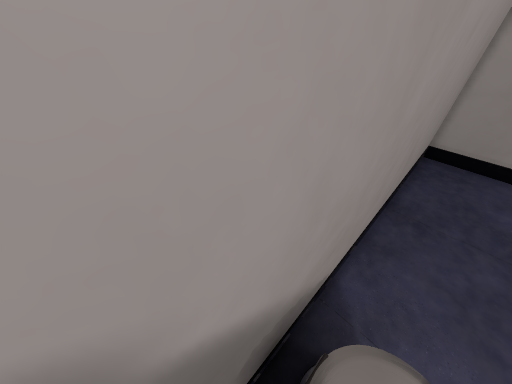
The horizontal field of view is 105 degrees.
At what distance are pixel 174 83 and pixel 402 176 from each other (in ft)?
3.728

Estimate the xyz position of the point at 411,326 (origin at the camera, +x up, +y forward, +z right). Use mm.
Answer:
(-456, 666, 527)

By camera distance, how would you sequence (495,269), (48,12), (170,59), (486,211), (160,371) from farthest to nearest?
1. (486,211)
2. (495,269)
3. (160,371)
4. (170,59)
5. (48,12)

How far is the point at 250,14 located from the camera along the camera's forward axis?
3.05 inches

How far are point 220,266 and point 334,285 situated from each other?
30.71 inches

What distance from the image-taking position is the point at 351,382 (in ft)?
1.063

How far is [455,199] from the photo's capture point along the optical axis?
1.003 meters

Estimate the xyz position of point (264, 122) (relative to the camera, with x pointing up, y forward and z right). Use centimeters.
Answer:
(3.9, 11.1, 0.5)

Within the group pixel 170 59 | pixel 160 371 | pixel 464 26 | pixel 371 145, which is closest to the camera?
pixel 170 59

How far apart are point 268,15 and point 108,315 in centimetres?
15.8

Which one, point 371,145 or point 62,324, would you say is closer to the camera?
point 62,324

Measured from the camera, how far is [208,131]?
0.292 feet

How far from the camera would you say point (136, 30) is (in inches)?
2.24

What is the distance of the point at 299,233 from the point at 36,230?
229 millimetres

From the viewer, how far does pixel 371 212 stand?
730 mm

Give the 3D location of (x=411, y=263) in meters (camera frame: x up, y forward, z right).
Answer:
(-0.294, 0.808, 0.639)

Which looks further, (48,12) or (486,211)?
(486,211)

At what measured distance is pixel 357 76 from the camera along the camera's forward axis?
0.532 ft

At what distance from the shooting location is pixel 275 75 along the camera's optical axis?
0.331 feet

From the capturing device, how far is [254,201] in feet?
0.468

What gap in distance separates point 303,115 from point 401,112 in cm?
29.4

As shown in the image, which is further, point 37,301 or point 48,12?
point 37,301

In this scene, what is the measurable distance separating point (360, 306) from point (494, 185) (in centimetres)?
103.6
